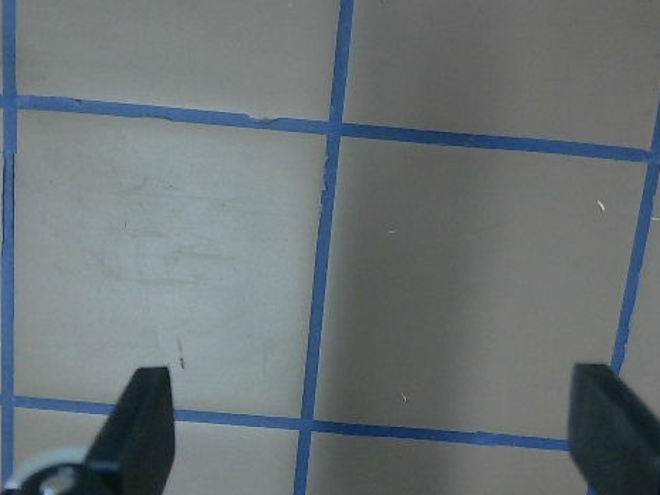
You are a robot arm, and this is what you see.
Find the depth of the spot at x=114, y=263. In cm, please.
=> approx. 50.7 cm
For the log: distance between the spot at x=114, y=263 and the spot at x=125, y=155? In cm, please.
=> approx. 8.4 cm
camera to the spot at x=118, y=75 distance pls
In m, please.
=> approx. 0.477 m
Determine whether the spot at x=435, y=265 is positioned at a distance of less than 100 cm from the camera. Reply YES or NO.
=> YES
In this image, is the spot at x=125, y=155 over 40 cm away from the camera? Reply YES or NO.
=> YES
